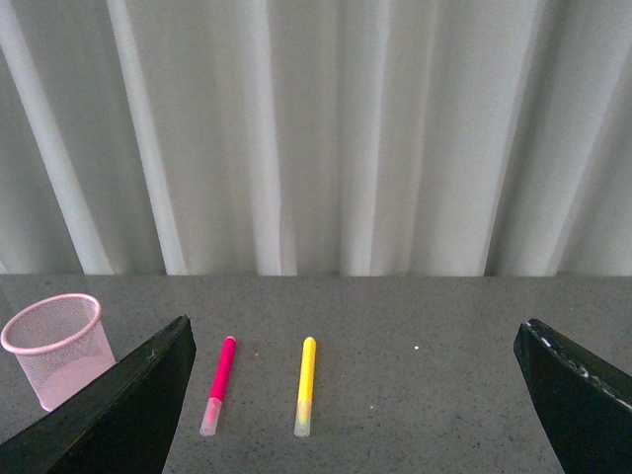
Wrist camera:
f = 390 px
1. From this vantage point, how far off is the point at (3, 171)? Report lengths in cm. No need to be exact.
Somewhere near 60 cm.
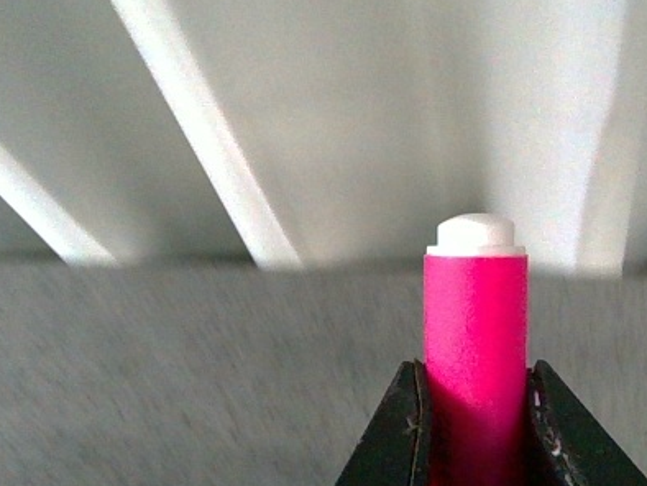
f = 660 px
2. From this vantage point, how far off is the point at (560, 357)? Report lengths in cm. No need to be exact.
Somewhere near 35 cm.
